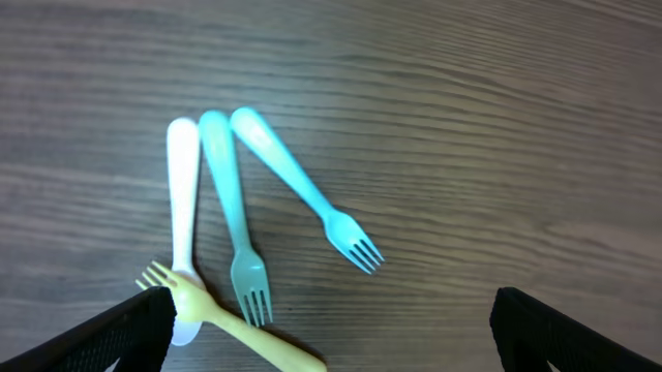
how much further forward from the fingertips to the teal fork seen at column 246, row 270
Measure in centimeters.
Depth-wise, along the approach, the teal fork seen at column 246, row 270 lies in front of the fingers by 12.5 cm.
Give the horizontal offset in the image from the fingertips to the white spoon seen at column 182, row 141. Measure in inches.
Laterally, the white spoon seen at column 182, row 141 lies away from the gripper tips by 4.1 in to the left.
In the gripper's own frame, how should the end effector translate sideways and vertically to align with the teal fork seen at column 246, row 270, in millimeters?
To center the teal fork seen at column 246, row 270 on the tool axis, the gripper moves 60 mm to the left and 88 mm down.
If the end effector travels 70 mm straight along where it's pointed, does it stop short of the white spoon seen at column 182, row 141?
yes
